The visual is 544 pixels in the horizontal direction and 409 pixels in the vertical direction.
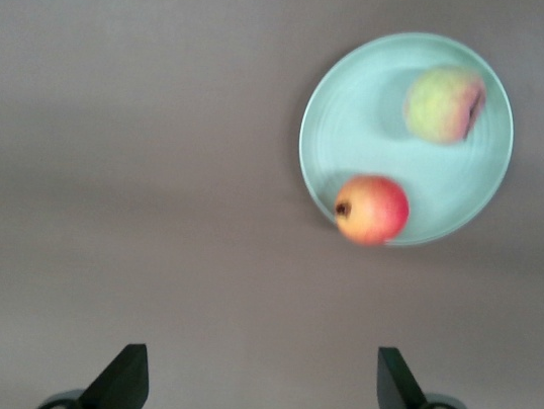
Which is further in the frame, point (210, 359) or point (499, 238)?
point (210, 359)

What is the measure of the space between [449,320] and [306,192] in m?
0.249

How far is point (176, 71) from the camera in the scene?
1.491ft

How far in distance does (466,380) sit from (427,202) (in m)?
0.261

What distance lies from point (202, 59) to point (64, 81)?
0.173m

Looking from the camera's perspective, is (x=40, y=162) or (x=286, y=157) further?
(x=40, y=162)

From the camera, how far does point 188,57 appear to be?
448 mm

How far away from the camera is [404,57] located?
406mm

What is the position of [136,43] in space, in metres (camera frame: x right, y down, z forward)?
(-0.153, -0.182, 0.452)

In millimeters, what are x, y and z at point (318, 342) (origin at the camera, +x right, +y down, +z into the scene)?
(64, 190, 532)

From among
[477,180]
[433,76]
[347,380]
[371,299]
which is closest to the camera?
[433,76]

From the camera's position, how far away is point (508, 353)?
48.7 centimetres

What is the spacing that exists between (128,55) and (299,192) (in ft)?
0.828

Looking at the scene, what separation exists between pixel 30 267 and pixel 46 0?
0.351 metres

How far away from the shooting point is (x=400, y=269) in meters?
0.482

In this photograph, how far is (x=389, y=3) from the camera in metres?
0.401

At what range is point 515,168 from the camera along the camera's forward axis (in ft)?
1.397

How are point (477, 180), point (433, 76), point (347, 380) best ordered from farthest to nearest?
point (347, 380) > point (477, 180) > point (433, 76)

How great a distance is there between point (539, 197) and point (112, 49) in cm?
51.7

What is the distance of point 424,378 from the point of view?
51.7cm

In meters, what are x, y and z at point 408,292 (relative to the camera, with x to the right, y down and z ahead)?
(0.174, 0.112, 0.489)

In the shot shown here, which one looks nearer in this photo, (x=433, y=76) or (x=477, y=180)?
(x=433, y=76)

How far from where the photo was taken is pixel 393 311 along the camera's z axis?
19.65 inches
